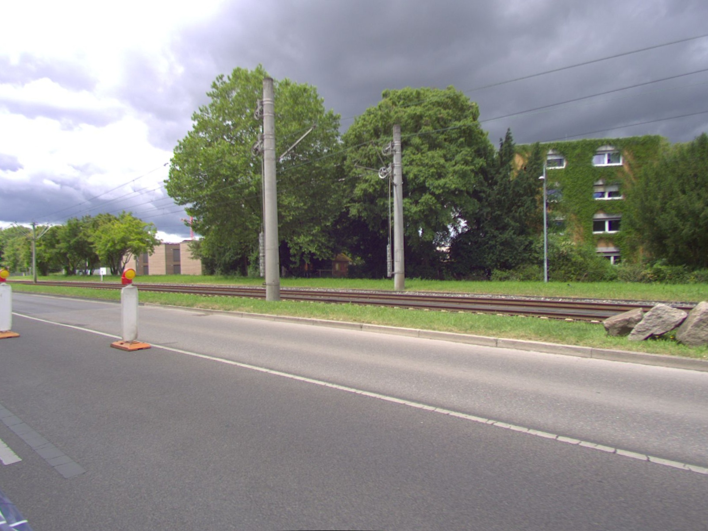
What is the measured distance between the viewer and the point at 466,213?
30976 mm

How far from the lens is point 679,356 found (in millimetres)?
6426

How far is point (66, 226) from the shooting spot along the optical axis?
63.5 metres

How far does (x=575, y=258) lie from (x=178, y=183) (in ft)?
95.3

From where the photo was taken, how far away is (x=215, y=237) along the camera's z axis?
39703 millimetres

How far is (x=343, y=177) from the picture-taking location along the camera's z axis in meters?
38.6

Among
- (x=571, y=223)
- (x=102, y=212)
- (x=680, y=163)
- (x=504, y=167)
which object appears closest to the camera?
(x=680, y=163)

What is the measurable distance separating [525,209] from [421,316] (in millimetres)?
23478

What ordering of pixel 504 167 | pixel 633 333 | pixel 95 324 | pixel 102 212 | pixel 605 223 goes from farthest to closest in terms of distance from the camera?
pixel 102 212
pixel 605 223
pixel 504 167
pixel 95 324
pixel 633 333

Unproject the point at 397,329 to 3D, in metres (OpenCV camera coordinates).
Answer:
(0.91, 1.33, 9.48)

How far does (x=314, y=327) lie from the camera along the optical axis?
35.0ft

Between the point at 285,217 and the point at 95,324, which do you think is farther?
the point at 285,217

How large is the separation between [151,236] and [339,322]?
49.8 meters

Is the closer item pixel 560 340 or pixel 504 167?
pixel 560 340

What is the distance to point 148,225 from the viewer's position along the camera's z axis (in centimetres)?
5315

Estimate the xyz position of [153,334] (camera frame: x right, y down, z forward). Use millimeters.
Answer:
(-4554, 1535, 9830)

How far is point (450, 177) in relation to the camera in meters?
29.6

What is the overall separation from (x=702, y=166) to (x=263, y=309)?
25.1 m

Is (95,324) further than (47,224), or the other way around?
(47,224)

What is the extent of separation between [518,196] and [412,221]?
7.69 m

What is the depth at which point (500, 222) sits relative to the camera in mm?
31383

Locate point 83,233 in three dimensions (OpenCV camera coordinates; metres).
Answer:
(-35.00, -4.00, 55.40)

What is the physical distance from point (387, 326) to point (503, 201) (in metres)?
23.7
